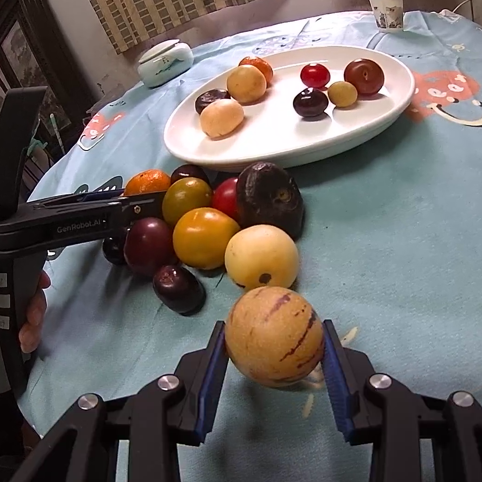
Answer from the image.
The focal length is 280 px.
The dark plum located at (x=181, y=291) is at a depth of 15.3 centimetres.
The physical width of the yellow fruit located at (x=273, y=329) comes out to 3.9 centimetres.
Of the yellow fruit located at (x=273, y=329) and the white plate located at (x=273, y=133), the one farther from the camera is the white plate.
